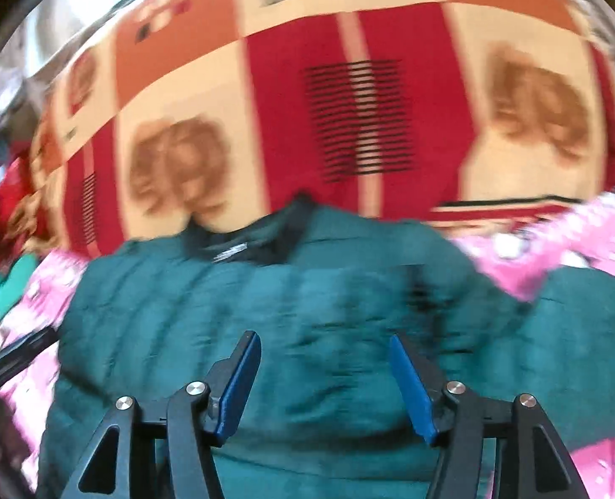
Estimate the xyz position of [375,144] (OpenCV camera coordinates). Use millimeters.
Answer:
(72, -115, 259)

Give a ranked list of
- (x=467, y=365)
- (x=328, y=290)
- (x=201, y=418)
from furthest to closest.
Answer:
(x=328, y=290)
(x=467, y=365)
(x=201, y=418)

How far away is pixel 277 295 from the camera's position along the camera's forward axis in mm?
205

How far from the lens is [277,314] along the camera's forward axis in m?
0.20

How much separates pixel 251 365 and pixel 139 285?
205mm

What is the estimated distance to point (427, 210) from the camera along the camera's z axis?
26.3cm

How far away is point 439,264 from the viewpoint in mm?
206

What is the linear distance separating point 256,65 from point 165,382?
0.34m

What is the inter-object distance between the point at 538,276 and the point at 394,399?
214 millimetres

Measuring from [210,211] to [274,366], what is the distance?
0.22 metres

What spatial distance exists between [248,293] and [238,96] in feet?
0.77

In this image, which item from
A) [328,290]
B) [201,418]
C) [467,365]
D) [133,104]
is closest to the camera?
[201,418]

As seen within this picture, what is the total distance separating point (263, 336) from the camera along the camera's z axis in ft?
0.61

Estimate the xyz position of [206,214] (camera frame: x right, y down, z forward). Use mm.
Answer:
(-132, -47, 321)

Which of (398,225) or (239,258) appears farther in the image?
(239,258)

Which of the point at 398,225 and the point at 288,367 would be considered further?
the point at 398,225

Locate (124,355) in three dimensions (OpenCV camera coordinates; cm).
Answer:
(-16.1, 8.7, 17.0)

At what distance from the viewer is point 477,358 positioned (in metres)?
0.14

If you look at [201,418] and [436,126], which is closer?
[201,418]

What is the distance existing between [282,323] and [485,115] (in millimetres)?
310

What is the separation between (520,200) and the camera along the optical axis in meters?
0.23

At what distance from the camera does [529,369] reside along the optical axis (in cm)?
10.6

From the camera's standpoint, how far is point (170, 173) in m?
0.32
